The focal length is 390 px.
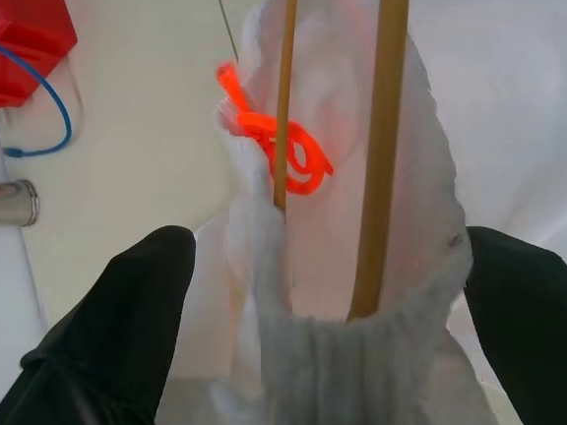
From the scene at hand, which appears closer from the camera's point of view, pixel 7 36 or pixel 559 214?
pixel 559 214

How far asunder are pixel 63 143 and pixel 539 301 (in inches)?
19.20

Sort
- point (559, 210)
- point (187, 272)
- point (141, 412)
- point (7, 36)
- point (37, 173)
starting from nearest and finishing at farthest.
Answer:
point (141, 412) → point (187, 272) → point (559, 210) → point (7, 36) → point (37, 173)

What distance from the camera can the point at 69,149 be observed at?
0.45 metres

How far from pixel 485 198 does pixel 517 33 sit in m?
0.09

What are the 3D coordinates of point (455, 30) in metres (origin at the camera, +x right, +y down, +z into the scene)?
(0.097, -0.103, 0.214)

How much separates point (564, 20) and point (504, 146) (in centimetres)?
6.6

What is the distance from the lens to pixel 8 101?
0.46m

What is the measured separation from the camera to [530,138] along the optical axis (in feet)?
0.67

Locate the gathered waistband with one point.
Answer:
[351, 346]

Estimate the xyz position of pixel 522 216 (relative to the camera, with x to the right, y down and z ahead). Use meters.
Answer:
(0.132, 0.003, 0.211)

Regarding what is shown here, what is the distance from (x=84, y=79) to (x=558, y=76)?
17.00 inches

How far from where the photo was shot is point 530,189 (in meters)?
0.21

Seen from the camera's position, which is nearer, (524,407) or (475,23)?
(524,407)

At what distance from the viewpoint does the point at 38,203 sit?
494 millimetres

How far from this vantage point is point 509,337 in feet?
0.24

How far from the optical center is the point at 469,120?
0.22 metres

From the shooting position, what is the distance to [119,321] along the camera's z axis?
0.210 feet
